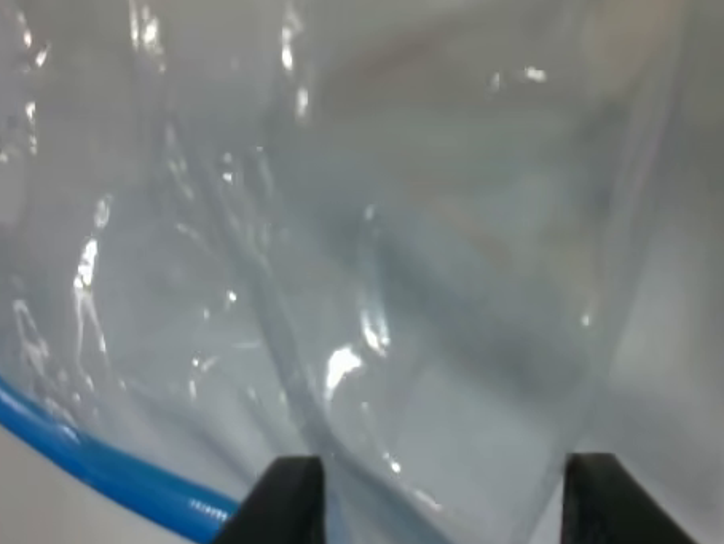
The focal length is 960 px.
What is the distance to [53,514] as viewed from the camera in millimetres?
253

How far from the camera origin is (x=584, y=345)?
5.00 inches

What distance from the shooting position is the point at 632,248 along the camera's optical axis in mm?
125

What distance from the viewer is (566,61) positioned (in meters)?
0.130

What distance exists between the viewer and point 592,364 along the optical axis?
0.127 m

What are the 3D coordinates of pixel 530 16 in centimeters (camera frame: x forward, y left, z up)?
(13.3, -2.3, 3.5)

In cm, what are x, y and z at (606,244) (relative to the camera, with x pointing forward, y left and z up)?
(12.7, -3.3, 0.4)

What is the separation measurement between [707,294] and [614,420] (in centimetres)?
2.1

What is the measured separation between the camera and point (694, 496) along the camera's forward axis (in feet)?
0.395

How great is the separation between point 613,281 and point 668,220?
1.1 cm

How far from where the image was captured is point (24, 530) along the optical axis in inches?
10.47

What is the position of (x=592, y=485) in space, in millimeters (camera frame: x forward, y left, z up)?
(106, -26, -24)

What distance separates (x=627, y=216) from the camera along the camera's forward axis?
0.125 m

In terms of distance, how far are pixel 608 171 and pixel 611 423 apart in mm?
34

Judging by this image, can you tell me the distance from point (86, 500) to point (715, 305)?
173 millimetres

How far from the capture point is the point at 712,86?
115 mm

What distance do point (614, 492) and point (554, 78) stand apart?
5.8 cm

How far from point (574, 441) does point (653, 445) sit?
0.035 feet
